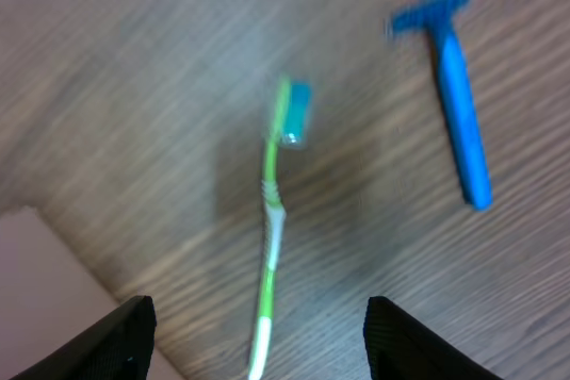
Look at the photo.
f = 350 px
To set a cup down as far from the blue razor at (428, 16) as possible, which side of the image should it go on, right or left? left
If the picture were mirrored horizontally, on which side of the blue razor at (428, 16) would the toothbrush at (286, 132) show up, right or left? right
